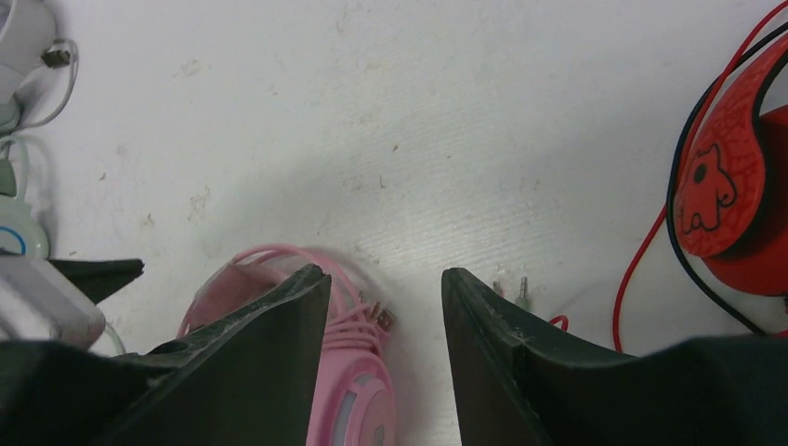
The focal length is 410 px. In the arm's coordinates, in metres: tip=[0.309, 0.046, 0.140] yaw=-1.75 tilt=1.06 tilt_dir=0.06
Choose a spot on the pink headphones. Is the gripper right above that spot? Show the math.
Pink headphones: pixel (354, 404)
Where the gripper would land: (466, 274)
Offset right in the image ≈ -0.048 m
Offset up in the image ≈ -0.071 m
Image right, in the arm's axes = (cos(yaw), sin(yaw)) = (cos(-1.75), sin(-1.75)) = (-0.178, -0.984)
Image up, in the arm's axes = (-sin(yaw), cos(yaw)) = (0.984, -0.178)
Move = offset right × image right + offset up × image up = -0.048 × (-0.178, -0.984) + (-0.071) × (0.984, -0.178) = (-0.061, 0.060) m
New position = tip + move = (0.309, 0.046) + (-0.061, 0.060) = (0.248, 0.106) m
Length of the move = √((-0.061)² + 0.060²) = 0.086 m
Lined up (within 0.02 m)? 0.086 ≥ 0.02, so no
